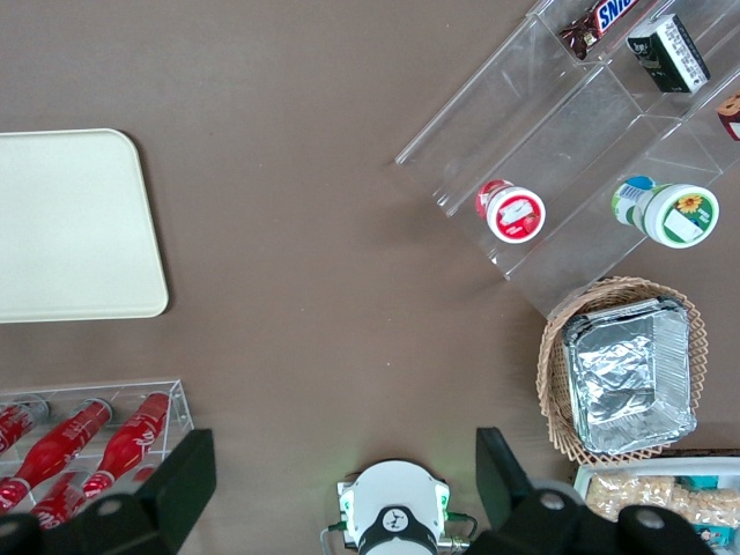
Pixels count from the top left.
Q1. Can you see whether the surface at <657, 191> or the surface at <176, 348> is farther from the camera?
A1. The surface at <176, 348>.

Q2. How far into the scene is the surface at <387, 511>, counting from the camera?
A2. 695 millimetres.

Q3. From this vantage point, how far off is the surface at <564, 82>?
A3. 569 millimetres.

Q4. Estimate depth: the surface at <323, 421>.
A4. 739 millimetres.

